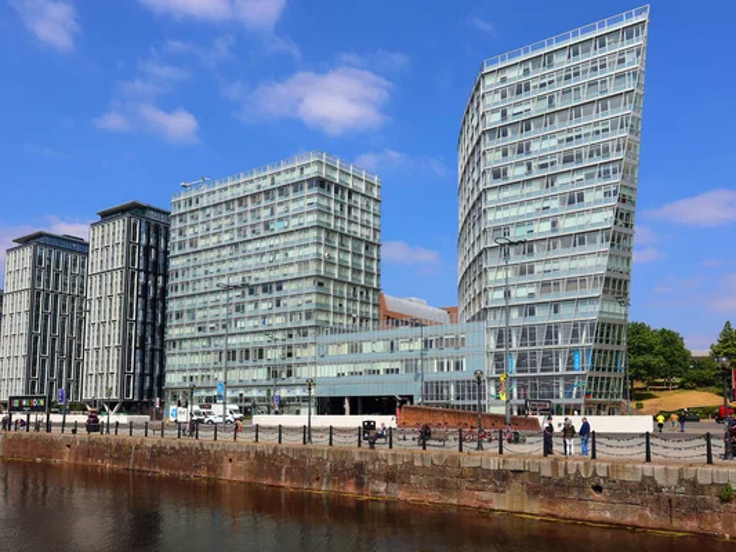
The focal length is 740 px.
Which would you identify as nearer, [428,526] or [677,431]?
[428,526]

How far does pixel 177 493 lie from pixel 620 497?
2224 centimetres

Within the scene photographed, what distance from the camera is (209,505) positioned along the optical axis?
110 ft

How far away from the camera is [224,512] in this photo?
1246 inches

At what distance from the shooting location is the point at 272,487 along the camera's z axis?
37592 mm

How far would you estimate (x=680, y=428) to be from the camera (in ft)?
184

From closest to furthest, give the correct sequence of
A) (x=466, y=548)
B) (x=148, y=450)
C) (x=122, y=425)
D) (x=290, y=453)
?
(x=466, y=548) → (x=290, y=453) → (x=148, y=450) → (x=122, y=425)

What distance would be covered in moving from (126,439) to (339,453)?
20365 millimetres

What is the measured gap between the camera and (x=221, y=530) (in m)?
28.1

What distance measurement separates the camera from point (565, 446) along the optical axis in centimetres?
3088

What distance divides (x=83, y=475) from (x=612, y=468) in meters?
34.5

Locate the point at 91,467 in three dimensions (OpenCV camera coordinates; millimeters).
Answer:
(-18959, 13145, 50934)

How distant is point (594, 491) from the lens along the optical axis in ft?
84.5

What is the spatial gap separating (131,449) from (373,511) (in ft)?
78.1

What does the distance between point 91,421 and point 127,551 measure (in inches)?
1338

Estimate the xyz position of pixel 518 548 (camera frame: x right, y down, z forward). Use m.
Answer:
(4.72, 8.56, 23.19)

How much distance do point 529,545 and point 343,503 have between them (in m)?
10.9

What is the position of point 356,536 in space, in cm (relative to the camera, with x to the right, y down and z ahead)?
(-39, 924, 2625)

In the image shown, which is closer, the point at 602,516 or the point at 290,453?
the point at 602,516

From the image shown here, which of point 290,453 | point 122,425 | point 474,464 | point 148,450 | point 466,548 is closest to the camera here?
point 466,548

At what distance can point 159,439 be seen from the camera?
46.5 meters

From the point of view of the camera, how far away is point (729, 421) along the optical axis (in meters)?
27.5

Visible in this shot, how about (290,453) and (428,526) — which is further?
(290,453)
